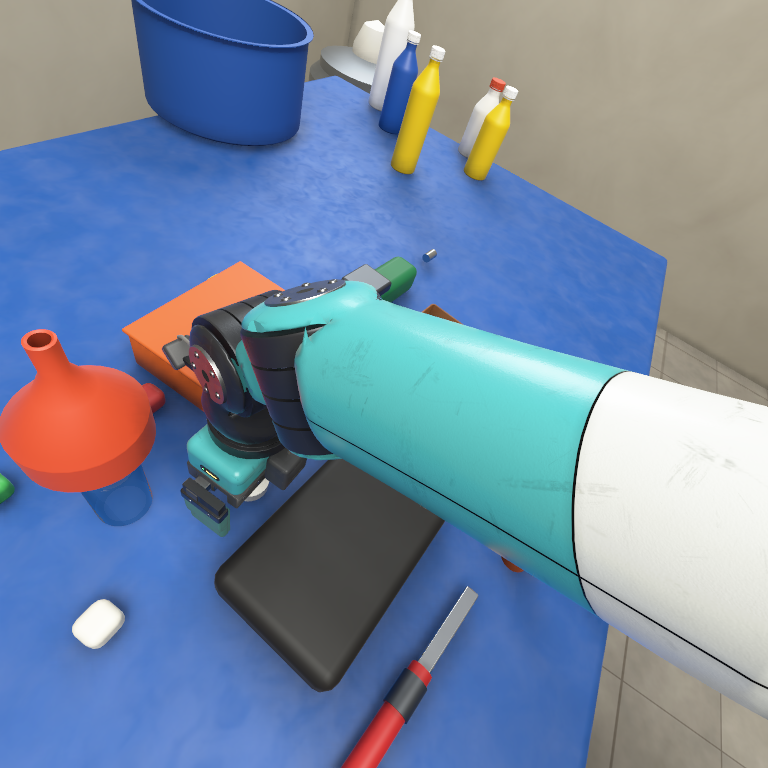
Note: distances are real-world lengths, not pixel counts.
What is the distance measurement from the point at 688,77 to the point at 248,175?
1988mm

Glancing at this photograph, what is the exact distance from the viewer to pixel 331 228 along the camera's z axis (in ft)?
2.56

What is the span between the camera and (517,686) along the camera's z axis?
1.342 ft

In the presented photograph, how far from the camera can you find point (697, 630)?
90mm

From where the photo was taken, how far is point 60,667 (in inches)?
12.97

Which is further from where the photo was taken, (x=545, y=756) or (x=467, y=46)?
(x=467, y=46)

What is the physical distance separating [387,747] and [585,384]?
37.1cm

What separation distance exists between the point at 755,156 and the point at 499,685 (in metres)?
2.37

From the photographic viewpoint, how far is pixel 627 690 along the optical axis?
46.01 inches

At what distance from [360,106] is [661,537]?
1.34 m

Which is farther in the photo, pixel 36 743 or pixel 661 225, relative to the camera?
pixel 661 225

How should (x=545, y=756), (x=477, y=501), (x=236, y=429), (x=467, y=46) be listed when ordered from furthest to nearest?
(x=467, y=46)
(x=545, y=756)
(x=236, y=429)
(x=477, y=501)

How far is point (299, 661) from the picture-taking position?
1.116 ft

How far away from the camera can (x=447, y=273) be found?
0.80 meters

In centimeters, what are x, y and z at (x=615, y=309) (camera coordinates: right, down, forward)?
(48.7, -15.7, 88.5)

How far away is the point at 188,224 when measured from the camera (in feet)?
2.23

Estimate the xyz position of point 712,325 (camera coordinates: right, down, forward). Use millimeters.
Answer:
(1759, -313, 2254)

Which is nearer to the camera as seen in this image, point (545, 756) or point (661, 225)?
point (545, 756)

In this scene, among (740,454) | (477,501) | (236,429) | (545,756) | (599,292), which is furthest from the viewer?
(599,292)

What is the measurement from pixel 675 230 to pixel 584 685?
2.33m

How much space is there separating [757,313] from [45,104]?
3.08 meters

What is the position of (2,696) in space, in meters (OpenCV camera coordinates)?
(-0.283, 0.231, 0.312)

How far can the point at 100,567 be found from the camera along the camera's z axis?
37.5 cm
